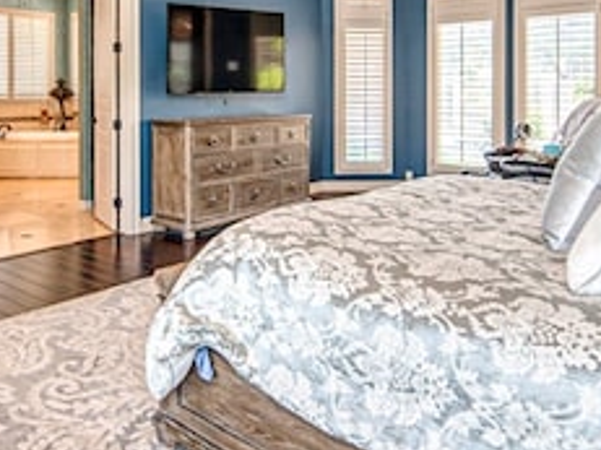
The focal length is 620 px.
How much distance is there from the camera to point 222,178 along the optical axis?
16.3ft

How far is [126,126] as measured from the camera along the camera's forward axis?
4.79 m

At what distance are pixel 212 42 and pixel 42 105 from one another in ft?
15.8

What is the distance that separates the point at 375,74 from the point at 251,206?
250 cm

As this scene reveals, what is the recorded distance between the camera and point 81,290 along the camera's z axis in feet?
11.6

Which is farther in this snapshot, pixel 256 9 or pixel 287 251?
pixel 256 9

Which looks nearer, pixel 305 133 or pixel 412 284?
pixel 412 284

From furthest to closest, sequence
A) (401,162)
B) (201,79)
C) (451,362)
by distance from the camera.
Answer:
(401,162), (201,79), (451,362)

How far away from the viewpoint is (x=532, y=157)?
15.4 ft

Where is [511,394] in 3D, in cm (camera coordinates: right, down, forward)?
(38, 30, 135)

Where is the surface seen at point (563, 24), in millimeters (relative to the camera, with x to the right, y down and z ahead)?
(2388, -1938, 5945)

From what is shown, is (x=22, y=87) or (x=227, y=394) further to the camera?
(x=22, y=87)

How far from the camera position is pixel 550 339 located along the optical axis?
1341mm

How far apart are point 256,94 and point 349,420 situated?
186 inches

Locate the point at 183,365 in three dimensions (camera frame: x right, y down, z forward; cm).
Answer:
(-38, 40, 194)

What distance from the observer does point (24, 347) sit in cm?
274

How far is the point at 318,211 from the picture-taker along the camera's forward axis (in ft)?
7.08

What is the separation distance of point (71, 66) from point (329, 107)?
4.55 metres

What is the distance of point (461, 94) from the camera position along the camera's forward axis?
21.7 feet

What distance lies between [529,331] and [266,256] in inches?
26.5

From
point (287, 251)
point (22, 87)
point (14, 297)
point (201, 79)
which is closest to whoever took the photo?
point (287, 251)

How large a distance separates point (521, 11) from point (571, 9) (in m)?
0.43

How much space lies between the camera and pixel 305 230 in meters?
1.90
